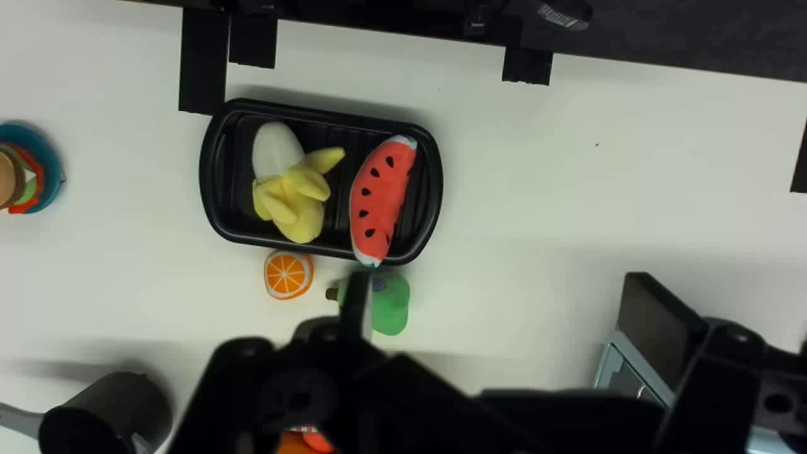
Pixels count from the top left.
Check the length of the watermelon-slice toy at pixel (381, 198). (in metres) 0.129 metres
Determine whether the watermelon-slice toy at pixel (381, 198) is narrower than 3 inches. yes
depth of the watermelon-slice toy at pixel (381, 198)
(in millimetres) 466 millimetres
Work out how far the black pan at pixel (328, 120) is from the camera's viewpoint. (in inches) 18.7 inches
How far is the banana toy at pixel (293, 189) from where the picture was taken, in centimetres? 46.6 centimetres
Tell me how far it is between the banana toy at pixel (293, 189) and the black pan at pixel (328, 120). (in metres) 0.079 metres
